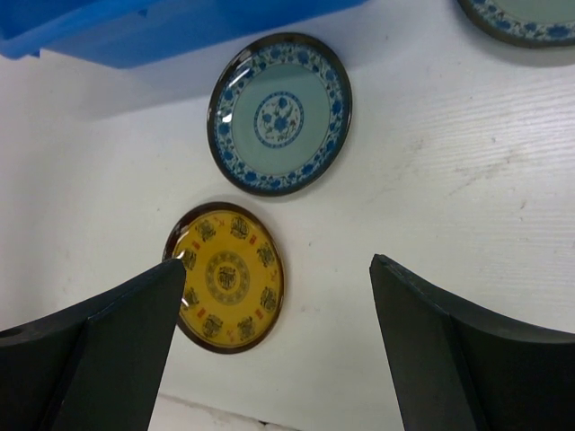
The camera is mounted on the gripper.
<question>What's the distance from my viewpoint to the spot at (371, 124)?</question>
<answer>about 295 mm</answer>
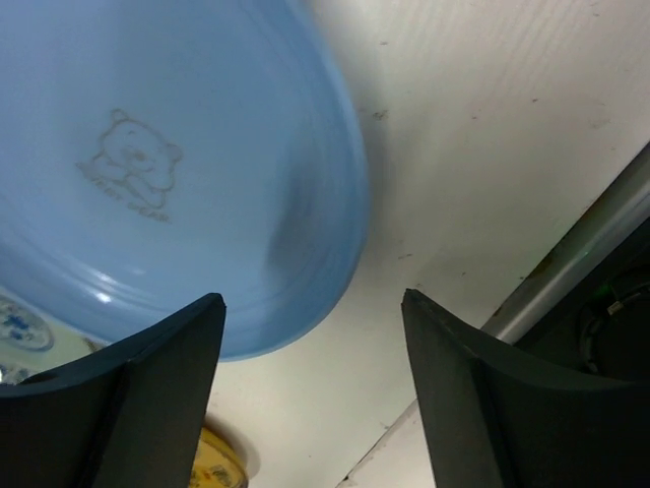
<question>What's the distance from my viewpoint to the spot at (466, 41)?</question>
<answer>about 124 mm</answer>
